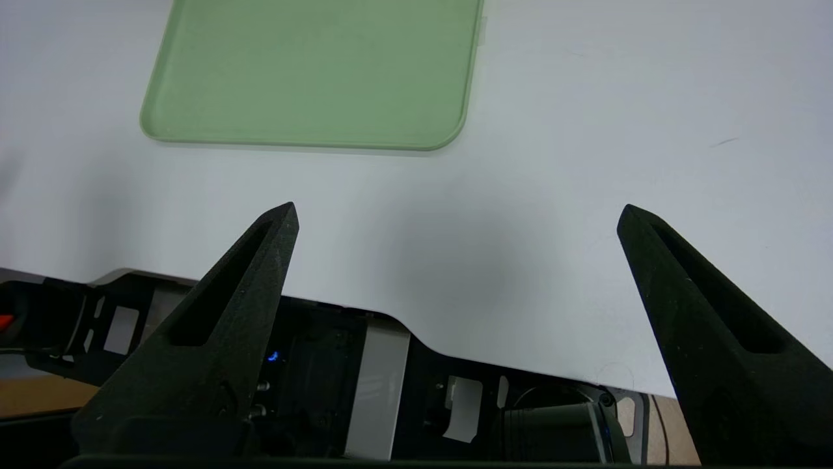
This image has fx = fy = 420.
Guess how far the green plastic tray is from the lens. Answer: 0.411 m
